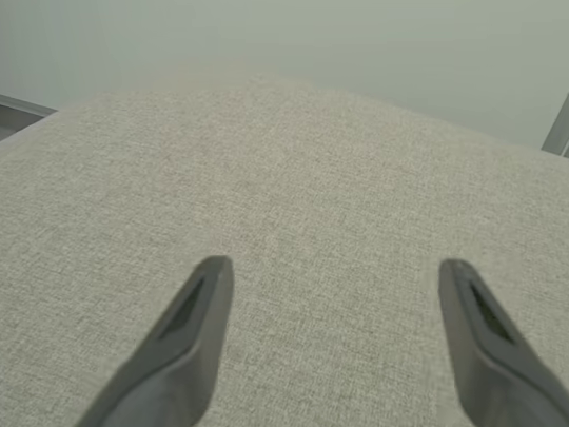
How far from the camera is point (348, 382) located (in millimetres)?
212

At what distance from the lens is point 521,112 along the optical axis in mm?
748

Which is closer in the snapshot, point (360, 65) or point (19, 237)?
point (19, 237)

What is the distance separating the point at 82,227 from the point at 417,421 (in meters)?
0.191

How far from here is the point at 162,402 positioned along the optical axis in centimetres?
7.4

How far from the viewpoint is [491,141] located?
1.467 ft

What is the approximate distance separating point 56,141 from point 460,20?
1.899 feet

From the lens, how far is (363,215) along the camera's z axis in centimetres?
30.5

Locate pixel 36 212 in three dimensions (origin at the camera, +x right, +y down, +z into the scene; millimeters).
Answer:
(-131, 0, 281)

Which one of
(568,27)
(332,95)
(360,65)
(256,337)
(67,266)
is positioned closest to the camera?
(256,337)

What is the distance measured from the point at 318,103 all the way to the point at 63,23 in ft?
2.077

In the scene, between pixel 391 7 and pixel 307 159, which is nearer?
pixel 307 159

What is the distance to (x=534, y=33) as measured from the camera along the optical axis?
692mm

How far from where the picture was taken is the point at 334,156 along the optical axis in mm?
361

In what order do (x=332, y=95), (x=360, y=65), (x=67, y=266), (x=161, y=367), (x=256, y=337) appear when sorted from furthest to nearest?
(x=360, y=65), (x=332, y=95), (x=67, y=266), (x=256, y=337), (x=161, y=367)

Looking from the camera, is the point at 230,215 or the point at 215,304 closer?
the point at 215,304

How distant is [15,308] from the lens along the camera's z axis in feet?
0.745

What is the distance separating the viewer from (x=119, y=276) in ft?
0.809

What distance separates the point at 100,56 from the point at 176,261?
2.467 feet

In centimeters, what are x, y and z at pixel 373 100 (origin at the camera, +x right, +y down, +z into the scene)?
(8.4, -10.6, 48.4)

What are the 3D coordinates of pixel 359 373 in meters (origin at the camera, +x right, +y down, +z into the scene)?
(0.032, 0.069, 0.215)

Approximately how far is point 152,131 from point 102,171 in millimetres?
62

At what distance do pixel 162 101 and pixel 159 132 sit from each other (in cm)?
5.9
